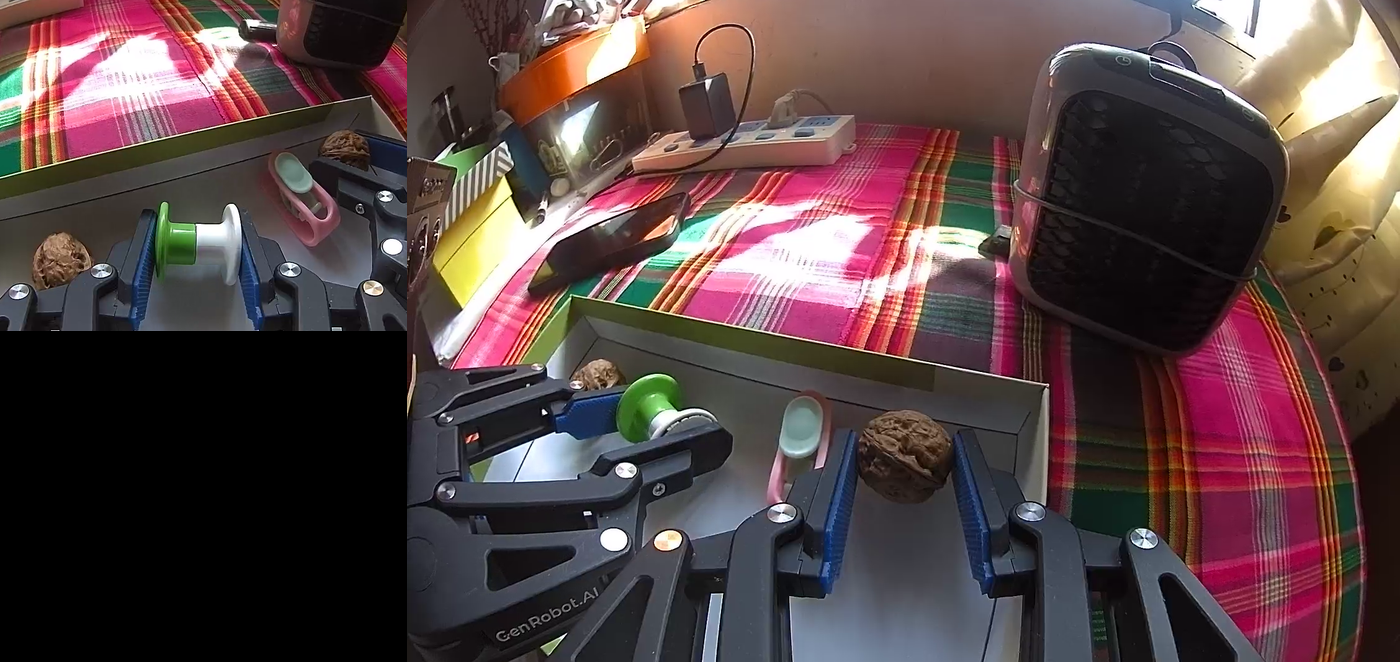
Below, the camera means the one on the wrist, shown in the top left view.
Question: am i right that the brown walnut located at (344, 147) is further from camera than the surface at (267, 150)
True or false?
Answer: False.

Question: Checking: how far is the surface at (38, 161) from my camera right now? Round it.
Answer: About 14 centimeters.

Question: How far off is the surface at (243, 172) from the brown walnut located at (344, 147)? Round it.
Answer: About 6 centimeters.

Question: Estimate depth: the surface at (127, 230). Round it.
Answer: About 13 centimeters.

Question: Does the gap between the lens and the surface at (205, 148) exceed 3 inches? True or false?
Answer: True.

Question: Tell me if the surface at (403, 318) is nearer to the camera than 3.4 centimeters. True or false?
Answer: False.

